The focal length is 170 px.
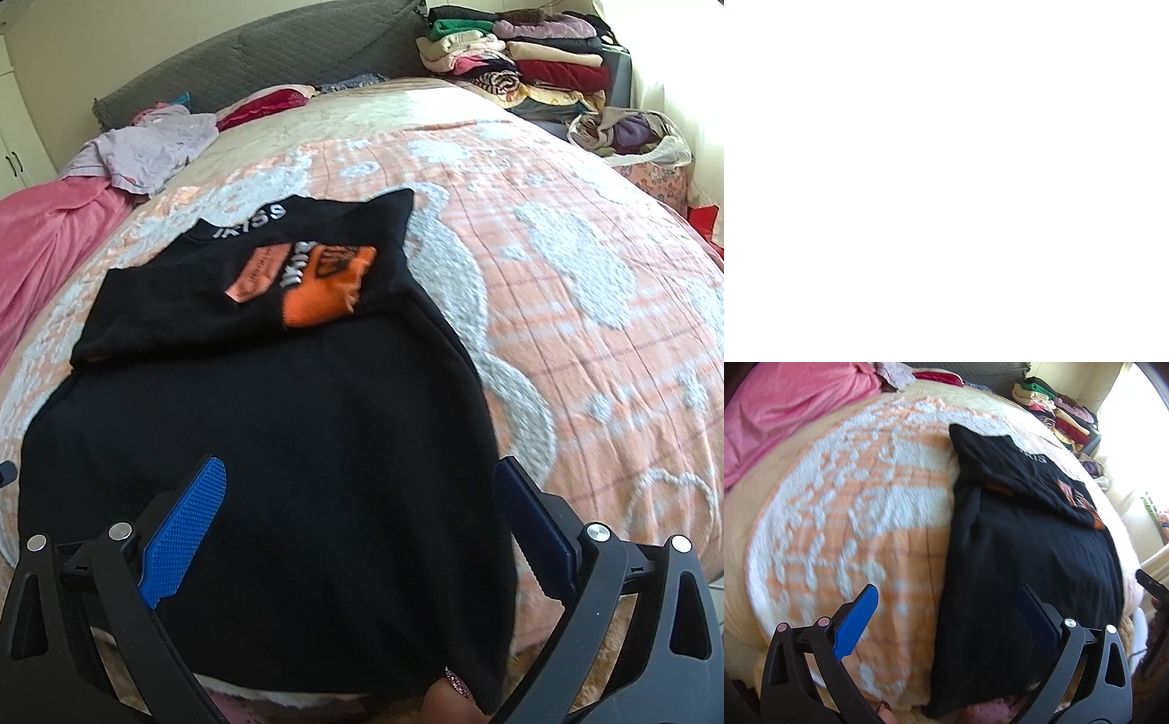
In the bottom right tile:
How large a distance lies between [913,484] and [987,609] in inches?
6.27

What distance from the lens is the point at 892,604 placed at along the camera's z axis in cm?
12.4

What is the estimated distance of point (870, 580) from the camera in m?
0.127

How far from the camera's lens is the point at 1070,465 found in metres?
0.487

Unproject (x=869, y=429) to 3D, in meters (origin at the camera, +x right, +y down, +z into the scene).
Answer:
(-0.147, -0.209, 0.253)

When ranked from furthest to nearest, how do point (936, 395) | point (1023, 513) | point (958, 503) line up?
point (936, 395) → point (1023, 513) → point (958, 503)

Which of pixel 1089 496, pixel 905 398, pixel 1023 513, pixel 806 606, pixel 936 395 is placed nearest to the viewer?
pixel 806 606

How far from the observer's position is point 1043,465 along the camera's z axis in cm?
33.4

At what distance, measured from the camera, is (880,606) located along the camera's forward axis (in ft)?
0.398

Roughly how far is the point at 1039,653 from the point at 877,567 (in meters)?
0.181

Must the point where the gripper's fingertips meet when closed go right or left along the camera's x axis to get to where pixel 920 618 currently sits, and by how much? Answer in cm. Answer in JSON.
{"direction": "left", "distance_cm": 2.0}

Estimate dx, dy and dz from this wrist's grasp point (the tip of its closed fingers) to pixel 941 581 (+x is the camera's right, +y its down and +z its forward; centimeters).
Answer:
(-0.4, 0.1, 1.3)

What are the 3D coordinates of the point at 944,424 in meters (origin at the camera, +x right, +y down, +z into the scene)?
(-0.004, -0.272, 0.339)

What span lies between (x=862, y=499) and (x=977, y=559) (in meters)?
0.134

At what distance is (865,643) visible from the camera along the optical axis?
0.355ft

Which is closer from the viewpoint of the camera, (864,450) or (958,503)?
(958,503)

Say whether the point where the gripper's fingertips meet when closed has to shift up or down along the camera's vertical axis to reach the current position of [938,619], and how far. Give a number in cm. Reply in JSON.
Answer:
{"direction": "down", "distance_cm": 2.5}

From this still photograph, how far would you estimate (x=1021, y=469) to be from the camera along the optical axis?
25.0 cm

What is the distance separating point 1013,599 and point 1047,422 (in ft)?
5.925

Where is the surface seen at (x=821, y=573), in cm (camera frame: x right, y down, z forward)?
(-10.8, 3.0, 11.7)

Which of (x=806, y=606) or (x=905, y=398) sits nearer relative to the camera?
(x=806, y=606)

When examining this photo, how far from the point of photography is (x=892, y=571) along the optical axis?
0.134 metres

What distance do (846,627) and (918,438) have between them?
29.5 centimetres

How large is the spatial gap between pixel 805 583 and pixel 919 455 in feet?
0.737

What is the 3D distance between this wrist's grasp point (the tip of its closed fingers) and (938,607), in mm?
23

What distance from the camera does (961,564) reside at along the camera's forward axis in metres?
0.132

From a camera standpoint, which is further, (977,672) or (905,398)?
(905,398)
